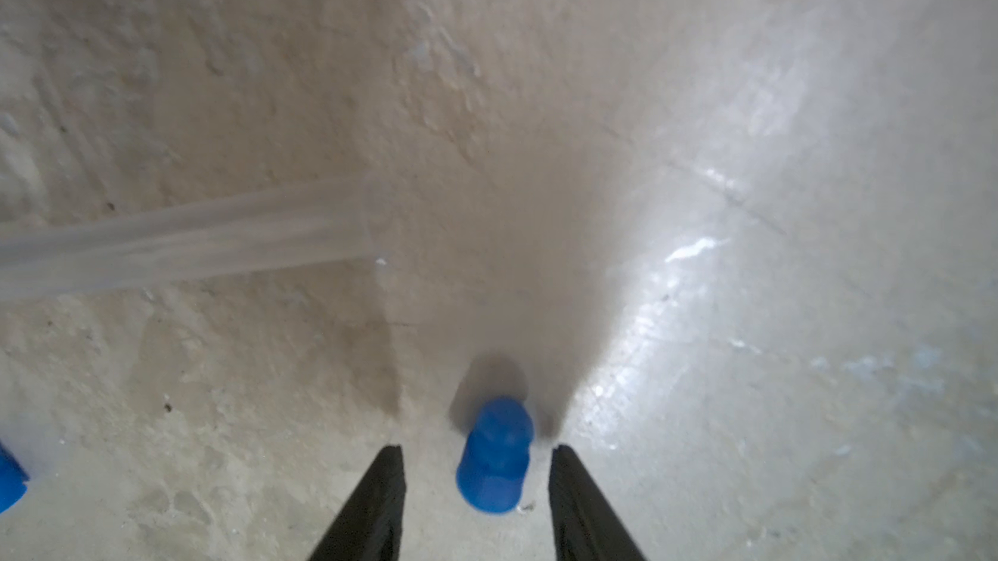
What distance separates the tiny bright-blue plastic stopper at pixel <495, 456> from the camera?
Around 88mm.

